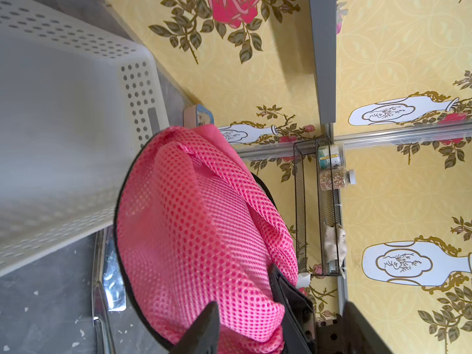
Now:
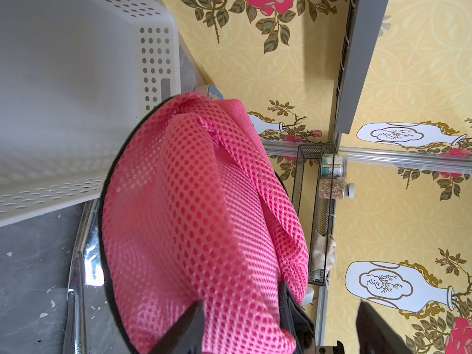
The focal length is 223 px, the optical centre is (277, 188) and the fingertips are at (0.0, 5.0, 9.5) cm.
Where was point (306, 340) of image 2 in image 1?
[305, 315]
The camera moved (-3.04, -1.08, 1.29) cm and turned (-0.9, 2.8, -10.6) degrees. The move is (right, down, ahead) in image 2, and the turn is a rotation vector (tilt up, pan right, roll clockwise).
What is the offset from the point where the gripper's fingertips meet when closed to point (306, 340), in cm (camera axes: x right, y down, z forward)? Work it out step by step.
Same point in image 1: (305, 315)
Lens distortion: small
With the camera's turn undone = (305, 315) rotated by (0.9, -2.8, 10.6) degrees = (271, 312)
Disparity in x = 271 - 306 = -35 px
Pixels from centre = 271 - 277 = -6 px
Depth = (focal length * move right - pixels from centre * move ahead) / disparity = (223 * (-3.04) - (-6) * 1.29) / (-35) = (-677.92 - (-7.74)) / (-35) = -670.18 / (-35) = 19.1 cm
Right of the camera ≈ 2.5 cm
Down from the camera ≈ 12.3 cm
From the fingertips = (right, down, depth) - fingertips = (2.5, 12.3, 19.1) - (0.0, 5.0, 9.5) = (2.5, 7.3, 9.6) cm
Between the fingers? no
